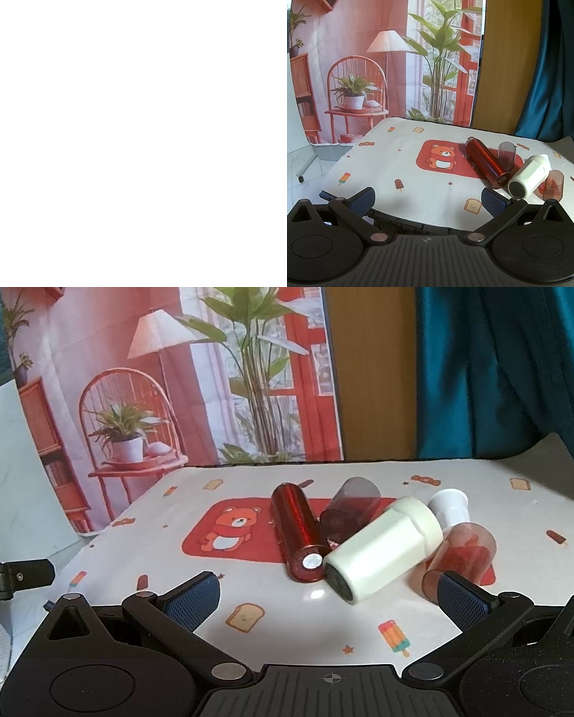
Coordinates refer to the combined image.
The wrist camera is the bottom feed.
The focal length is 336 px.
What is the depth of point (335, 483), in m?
0.639
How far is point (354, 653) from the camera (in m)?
0.321
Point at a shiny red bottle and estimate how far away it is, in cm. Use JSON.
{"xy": [299, 535], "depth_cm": 42.4}
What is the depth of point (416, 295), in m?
0.509
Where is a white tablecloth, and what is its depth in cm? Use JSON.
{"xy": [501, 522], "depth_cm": 46.2}
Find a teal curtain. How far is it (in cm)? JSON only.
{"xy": [501, 337], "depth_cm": 44.7}
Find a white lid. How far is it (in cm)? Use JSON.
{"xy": [424, 520], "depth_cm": 37.7}
